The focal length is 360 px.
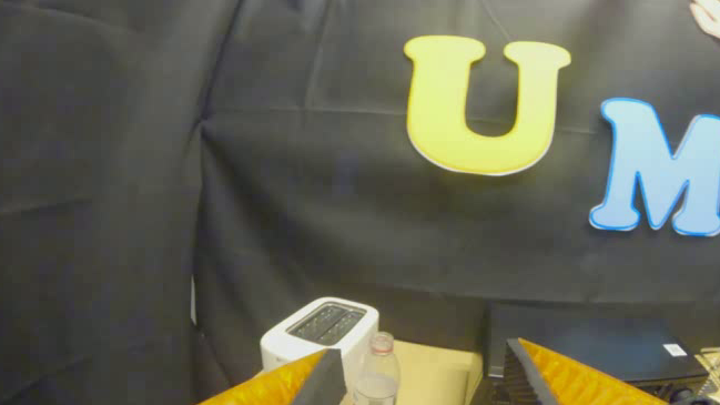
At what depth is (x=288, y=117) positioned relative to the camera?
0.796 metres

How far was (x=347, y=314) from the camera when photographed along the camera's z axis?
627 millimetres

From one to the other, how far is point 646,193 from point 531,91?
0.354 meters

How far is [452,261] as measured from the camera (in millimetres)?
724

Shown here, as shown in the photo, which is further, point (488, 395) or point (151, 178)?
point (151, 178)

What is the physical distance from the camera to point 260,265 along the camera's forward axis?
2.822ft

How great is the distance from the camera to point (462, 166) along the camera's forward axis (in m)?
0.687

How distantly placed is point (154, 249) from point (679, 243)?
1165mm

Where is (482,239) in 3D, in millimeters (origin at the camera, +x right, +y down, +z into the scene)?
(250, 88, 698)

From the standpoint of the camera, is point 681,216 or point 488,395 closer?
point 488,395

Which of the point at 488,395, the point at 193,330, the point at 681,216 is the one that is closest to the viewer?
the point at 488,395

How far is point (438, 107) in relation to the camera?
705 mm

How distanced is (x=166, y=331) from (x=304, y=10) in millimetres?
972

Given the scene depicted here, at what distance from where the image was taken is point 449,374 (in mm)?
644

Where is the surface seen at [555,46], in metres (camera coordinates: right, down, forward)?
(0.416, -0.392, 0.620)

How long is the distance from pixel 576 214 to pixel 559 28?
48.2 cm

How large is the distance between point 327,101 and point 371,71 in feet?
0.411

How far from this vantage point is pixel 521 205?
66.3 centimetres

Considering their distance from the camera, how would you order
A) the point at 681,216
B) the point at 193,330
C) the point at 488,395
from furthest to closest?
1. the point at 193,330
2. the point at 681,216
3. the point at 488,395

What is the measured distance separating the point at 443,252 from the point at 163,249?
2.078 feet

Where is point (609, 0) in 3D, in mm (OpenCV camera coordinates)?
(569, -549, 551)

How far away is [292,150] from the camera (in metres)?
0.797

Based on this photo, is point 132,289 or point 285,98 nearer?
point 132,289
